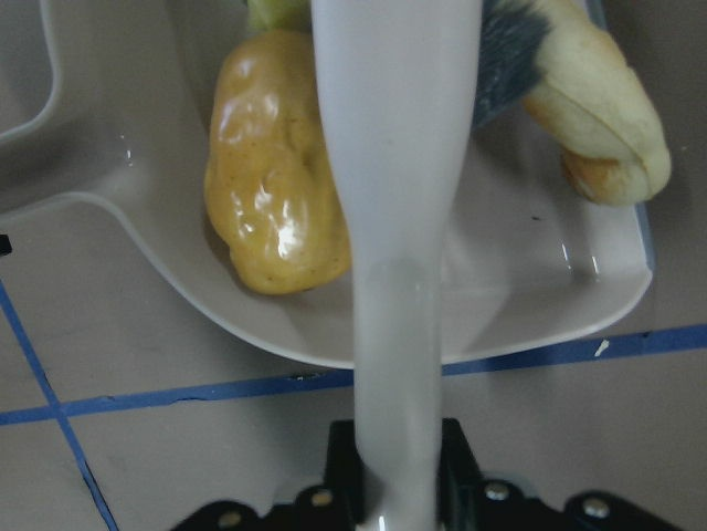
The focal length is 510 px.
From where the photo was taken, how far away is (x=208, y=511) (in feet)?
0.345

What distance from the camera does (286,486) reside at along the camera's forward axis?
28.6cm

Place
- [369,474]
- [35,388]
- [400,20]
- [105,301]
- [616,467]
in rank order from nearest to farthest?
[400,20] → [369,474] → [616,467] → [105,301] → [35,388]

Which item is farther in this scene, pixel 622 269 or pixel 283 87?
pixel 622 269

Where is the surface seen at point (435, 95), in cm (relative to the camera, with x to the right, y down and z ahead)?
(1.9, -3.9, 11.7)

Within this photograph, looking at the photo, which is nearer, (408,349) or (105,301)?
(408,349)

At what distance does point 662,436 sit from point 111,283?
10.86 inches

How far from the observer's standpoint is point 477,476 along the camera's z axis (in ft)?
0.404

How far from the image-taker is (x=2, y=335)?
32.0 cm

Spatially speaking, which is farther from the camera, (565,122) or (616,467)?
(616,467)

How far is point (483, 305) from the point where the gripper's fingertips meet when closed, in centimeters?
7.8

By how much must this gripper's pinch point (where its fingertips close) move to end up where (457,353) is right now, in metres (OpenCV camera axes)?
(0.031, -0.022, 0.055)

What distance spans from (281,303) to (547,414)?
12.6 cm

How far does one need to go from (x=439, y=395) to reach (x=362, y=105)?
7.6 centimetres

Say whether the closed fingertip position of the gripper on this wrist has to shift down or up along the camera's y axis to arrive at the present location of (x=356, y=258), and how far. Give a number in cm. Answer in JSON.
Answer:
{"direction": "up", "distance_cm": 6.0}

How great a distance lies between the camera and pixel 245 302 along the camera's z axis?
0.714ft

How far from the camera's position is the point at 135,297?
10.89 inches

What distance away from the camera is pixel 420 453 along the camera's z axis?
132 mm

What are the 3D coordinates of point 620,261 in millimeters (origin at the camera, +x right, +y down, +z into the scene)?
(101, -2, 194)

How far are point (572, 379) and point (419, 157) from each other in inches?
5.64

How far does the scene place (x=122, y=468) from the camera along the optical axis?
0.326 m

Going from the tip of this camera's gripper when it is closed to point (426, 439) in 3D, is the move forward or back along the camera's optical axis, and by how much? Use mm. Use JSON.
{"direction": "back", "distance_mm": 28}

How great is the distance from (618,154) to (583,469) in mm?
146

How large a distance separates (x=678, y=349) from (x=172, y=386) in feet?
0.816

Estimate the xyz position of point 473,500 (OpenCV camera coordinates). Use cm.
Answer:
(2.6, 5.2, 11.3)

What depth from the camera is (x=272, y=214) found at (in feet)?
0.589

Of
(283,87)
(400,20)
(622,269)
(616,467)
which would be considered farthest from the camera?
(616,467)
